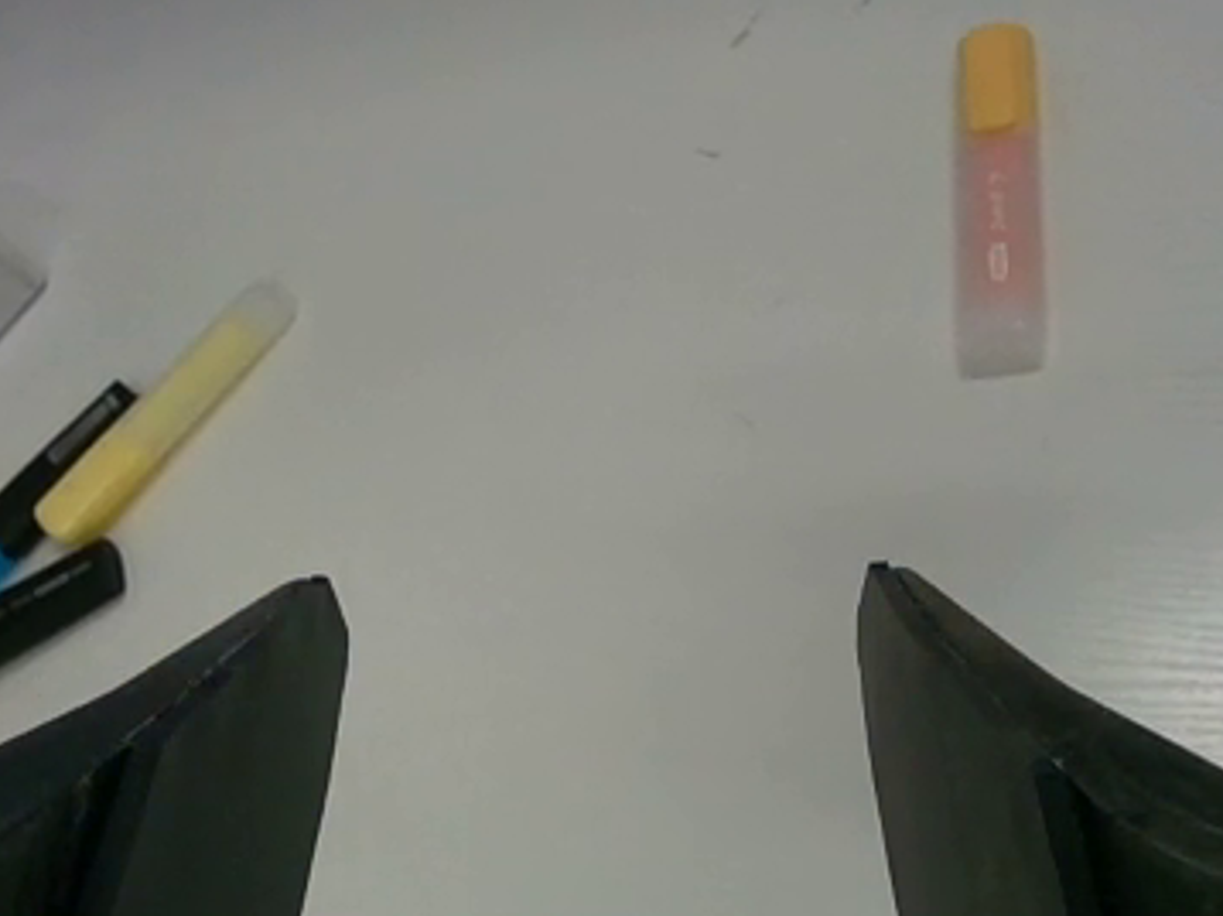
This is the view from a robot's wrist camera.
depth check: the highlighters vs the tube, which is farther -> highlighters
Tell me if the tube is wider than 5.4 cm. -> No.
